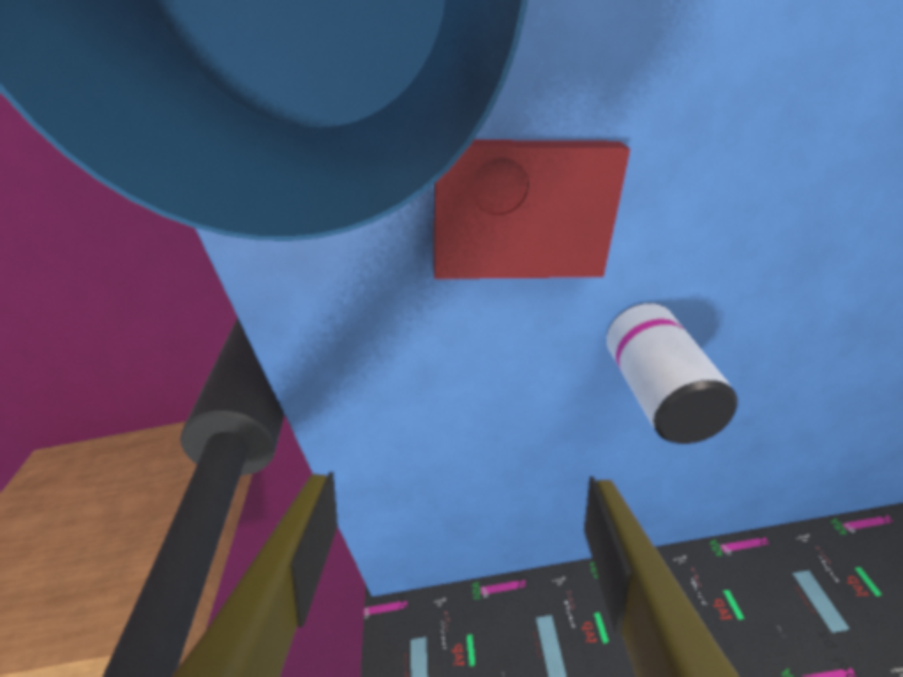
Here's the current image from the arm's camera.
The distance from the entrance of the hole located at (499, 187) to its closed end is 0.5 cm.
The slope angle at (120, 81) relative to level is 82°.
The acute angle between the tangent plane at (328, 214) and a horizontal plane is 89°.
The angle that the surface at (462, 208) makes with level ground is 1°.
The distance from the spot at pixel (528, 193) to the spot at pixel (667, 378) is 17.8 cm.
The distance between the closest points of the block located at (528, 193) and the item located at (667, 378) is 5.7 cm.
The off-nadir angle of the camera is 34°.
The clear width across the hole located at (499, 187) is 4.4 cm.
